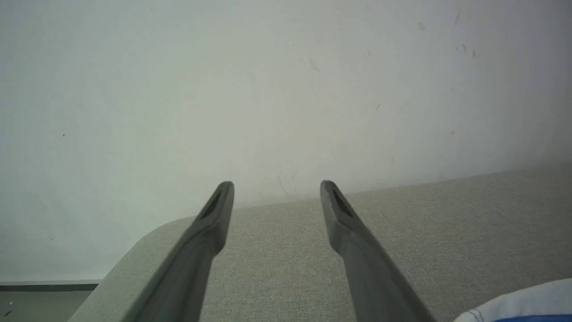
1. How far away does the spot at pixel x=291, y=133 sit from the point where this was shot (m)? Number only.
0.489
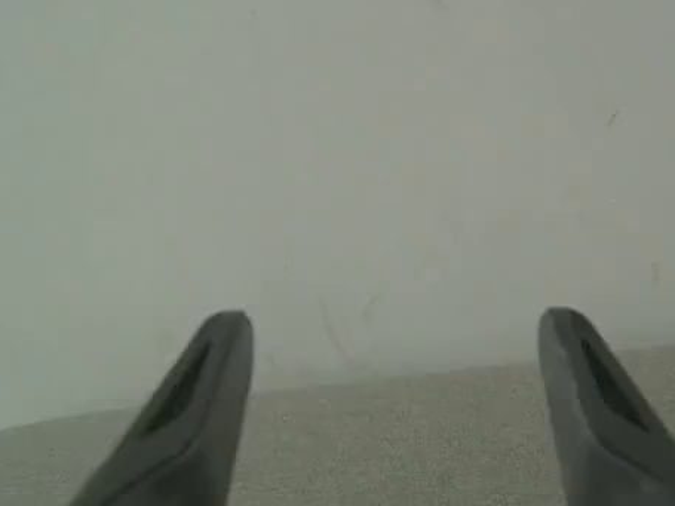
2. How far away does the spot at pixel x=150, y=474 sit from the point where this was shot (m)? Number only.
0.080
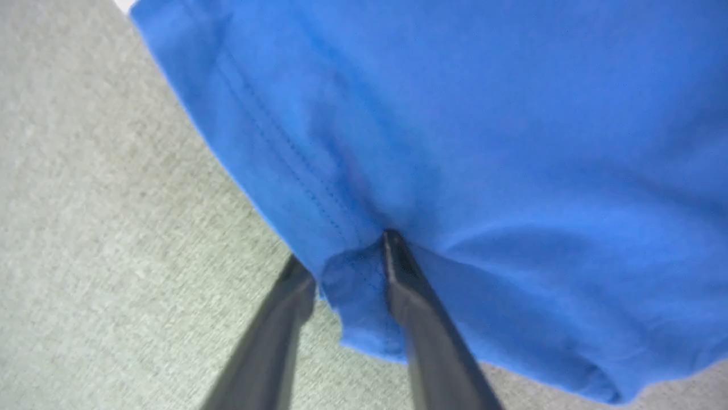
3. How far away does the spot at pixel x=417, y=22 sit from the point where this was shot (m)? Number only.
0.078
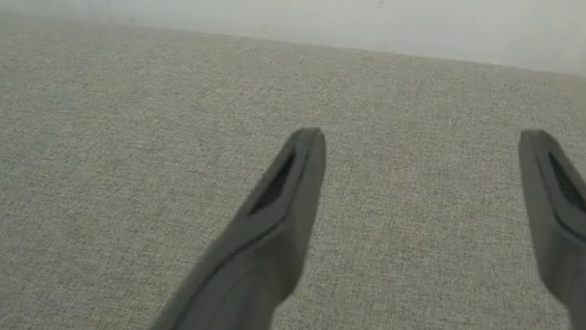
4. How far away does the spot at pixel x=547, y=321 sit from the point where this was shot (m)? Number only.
0.243
